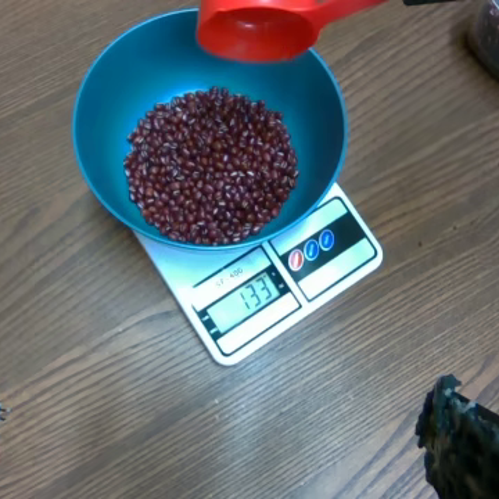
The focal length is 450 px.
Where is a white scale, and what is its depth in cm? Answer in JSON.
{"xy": [250, 290], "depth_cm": 33.1}
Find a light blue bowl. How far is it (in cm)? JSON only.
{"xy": [151, 67], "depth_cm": 32.2}
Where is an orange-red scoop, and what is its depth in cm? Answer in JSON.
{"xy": [250, 29], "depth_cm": 24.4}
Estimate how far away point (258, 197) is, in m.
0.318
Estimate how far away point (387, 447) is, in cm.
31.9
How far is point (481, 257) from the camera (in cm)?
35.9
